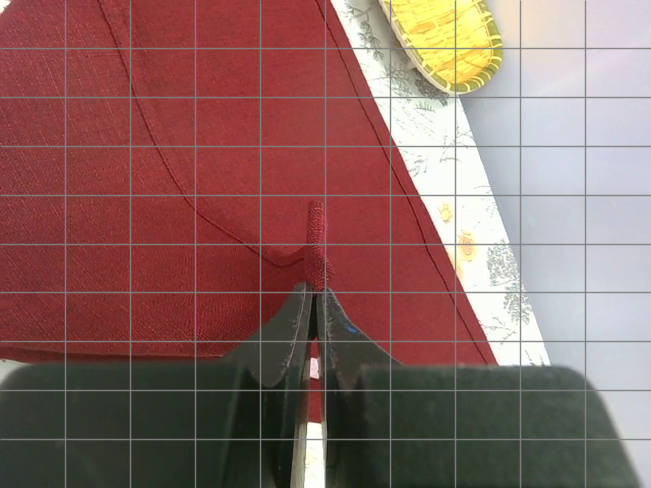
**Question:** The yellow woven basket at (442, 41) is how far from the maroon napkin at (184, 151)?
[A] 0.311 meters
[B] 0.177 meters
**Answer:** A

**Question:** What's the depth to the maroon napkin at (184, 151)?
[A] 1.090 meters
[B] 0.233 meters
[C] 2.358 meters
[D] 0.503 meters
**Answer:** B

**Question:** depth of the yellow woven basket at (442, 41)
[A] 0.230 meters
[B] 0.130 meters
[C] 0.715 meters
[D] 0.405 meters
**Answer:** D

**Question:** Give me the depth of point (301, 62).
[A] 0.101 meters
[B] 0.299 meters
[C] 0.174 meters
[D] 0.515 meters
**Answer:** B

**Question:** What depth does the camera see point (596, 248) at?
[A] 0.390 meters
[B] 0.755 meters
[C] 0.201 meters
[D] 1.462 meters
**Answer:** A

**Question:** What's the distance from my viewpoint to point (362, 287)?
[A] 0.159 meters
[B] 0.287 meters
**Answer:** B

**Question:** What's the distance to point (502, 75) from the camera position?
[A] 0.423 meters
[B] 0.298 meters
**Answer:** A

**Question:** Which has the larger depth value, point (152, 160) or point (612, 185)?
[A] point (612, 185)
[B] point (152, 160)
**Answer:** A

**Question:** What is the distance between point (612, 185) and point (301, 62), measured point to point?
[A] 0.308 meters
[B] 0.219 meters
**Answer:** A

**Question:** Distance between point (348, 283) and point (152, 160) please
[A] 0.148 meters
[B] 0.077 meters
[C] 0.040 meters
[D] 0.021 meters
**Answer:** A

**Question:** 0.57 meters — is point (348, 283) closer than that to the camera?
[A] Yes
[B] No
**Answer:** A

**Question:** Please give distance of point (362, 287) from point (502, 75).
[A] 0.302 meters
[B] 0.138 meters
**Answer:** A

